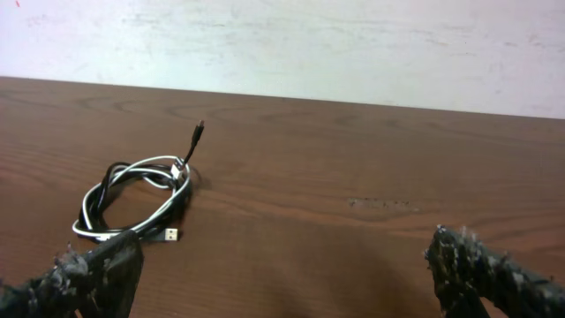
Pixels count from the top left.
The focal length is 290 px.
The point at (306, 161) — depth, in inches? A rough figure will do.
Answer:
Estimated at 17 in.
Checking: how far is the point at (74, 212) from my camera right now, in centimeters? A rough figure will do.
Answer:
Looks like 33 cm.
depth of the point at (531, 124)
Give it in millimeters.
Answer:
Around 527 mm.
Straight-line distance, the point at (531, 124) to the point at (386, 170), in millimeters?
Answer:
~350 mm
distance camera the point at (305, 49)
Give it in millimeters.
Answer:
Close to 557 mm.
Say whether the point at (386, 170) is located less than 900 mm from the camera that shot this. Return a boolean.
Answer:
true
